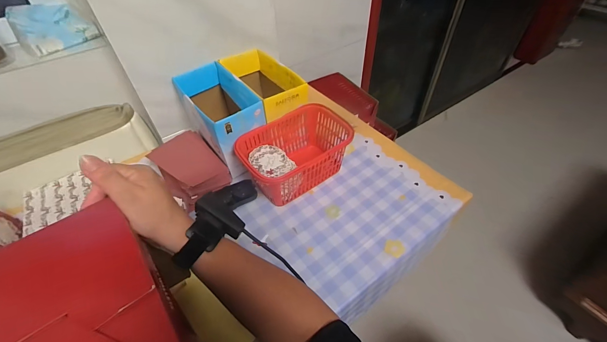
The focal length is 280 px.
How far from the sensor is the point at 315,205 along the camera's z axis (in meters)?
0.585

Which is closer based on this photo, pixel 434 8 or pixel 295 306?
pixel 295 306

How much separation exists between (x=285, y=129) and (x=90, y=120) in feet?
1.400

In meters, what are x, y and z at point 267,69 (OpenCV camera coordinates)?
(-0.092, -0.258, 0.717)

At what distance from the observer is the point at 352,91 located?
3.183 ft

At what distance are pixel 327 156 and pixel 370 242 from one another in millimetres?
179

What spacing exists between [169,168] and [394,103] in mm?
1460

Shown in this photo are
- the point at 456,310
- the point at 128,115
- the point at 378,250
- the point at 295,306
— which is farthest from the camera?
the point at 456,310

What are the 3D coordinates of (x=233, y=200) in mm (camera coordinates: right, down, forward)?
(-146, 62, 591)

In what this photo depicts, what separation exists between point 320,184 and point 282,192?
10.4cm

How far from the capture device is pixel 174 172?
0.618 m

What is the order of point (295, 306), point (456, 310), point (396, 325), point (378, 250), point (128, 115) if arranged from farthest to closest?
point (396, 325)
point (456, 310)
point (128, 115)
point (378, 250)
point (295, 306)

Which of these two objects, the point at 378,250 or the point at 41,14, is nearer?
the point at 378,250

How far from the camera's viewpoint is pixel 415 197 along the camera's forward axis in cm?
59.0

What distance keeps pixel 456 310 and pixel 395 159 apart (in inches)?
28.04

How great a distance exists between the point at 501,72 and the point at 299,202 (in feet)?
8.336

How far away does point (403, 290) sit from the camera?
3.723 feet

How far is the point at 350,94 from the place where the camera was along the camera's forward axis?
37.76 inches

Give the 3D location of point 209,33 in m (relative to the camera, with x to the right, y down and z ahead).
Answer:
(-0.224, -0.326, 0.671)

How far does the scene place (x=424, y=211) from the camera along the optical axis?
56.7cm

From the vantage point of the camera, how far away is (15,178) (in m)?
0.586

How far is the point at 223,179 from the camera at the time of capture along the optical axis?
61.0 centimetres

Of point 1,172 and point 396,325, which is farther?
point 396,325
